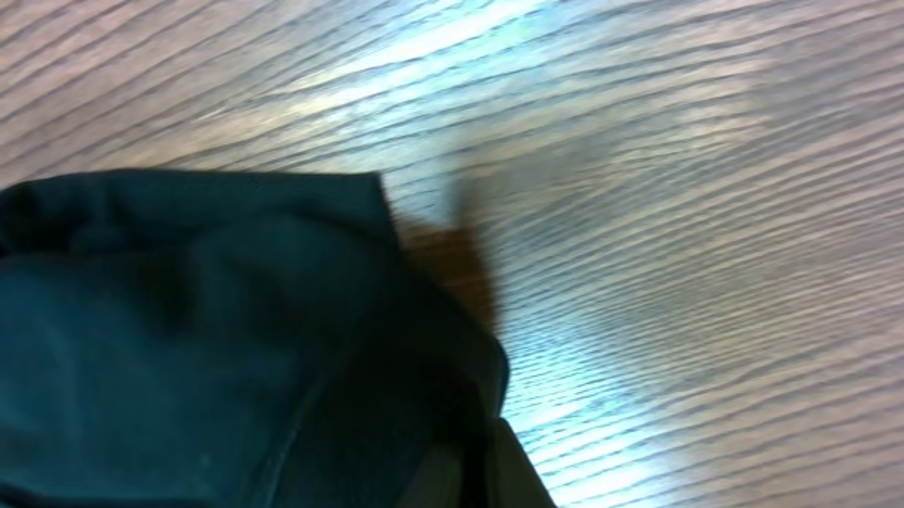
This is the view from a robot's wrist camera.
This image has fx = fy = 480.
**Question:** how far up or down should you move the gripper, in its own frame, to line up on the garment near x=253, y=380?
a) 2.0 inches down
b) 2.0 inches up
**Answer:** a) 2.0 inches down

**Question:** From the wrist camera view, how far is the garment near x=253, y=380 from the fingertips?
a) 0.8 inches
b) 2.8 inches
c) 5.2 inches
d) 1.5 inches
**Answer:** c) 5.2 inches

